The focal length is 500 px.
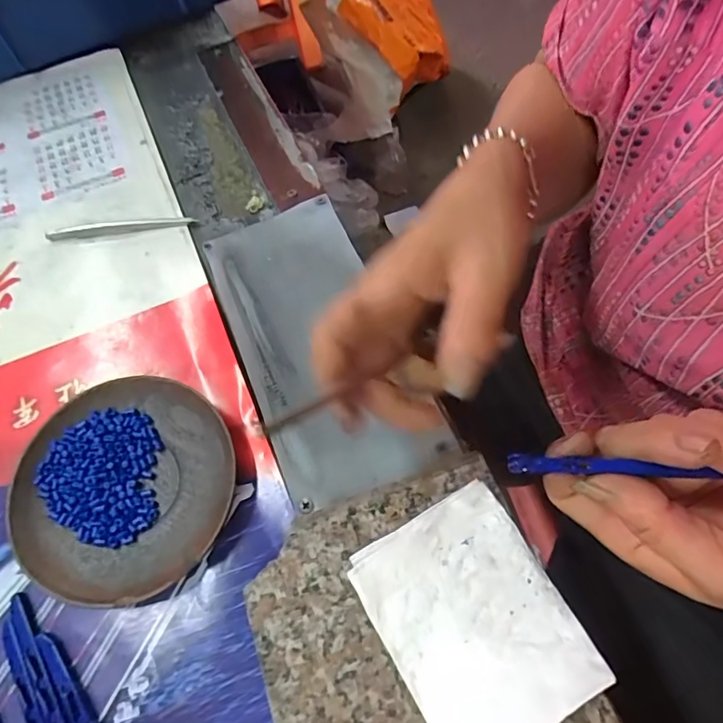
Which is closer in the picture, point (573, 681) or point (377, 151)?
point (573, 681)

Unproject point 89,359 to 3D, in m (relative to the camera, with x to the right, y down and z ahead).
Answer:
(-0.170, -0.001, 0.312)

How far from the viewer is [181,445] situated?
0.920 ft

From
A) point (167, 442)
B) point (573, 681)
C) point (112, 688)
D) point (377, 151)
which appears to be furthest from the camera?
point (377, 151)

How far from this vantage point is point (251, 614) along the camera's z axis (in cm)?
22.6

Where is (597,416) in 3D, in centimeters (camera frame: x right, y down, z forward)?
(17.0, 3.9, 36.6)

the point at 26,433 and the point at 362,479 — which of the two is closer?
the point at 362,479

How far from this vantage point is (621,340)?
317 millimetres

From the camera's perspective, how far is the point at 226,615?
24.7 centimetres

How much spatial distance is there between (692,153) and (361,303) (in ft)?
0.567

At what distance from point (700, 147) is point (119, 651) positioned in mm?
364

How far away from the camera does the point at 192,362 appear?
30.6cm

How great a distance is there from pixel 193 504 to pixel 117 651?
2.94 inches

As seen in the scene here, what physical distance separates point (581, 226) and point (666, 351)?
0.624ft

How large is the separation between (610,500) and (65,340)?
0.318 metres

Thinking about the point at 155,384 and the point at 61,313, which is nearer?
the point at 155,384

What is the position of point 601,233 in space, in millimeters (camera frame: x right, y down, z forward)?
(156, -83, 328)

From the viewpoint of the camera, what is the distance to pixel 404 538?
23.3 cm

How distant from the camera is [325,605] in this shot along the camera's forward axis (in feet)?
0.746

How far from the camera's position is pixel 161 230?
1.150 feet

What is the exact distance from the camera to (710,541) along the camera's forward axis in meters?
0.192

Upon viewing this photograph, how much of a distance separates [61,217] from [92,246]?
0.035 meters

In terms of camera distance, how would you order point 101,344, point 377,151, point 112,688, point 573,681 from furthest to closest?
point 377,151 > point 101,344 > point 112,688 > point 573,681
